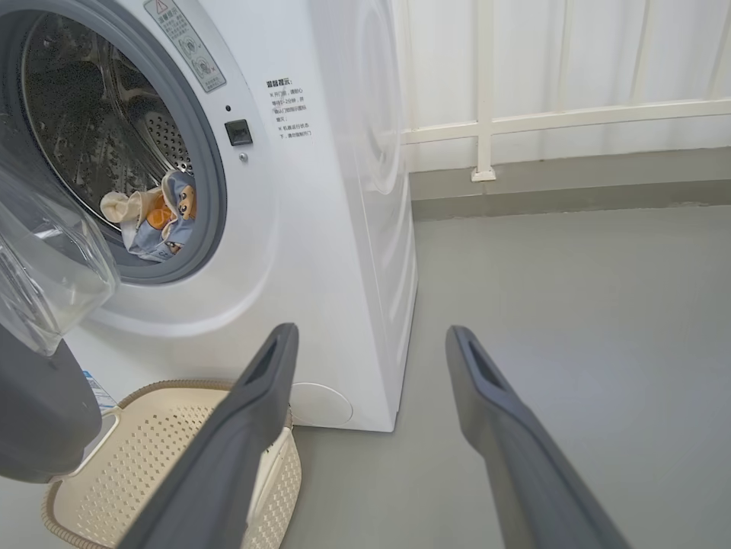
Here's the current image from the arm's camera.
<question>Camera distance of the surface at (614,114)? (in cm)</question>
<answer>92.2 centimetres</answer>
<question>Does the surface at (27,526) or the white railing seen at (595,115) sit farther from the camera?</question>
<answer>the white railing seen at (595,115)</answer>
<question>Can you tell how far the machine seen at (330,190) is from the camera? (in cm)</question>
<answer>32.8 centimetres</answer>
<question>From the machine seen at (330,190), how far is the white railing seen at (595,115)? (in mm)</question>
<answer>920 millimetres</answer>
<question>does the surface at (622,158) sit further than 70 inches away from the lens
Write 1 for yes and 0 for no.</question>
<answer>0</answer>
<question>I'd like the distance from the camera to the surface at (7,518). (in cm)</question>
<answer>52.1 centimetres</answer>
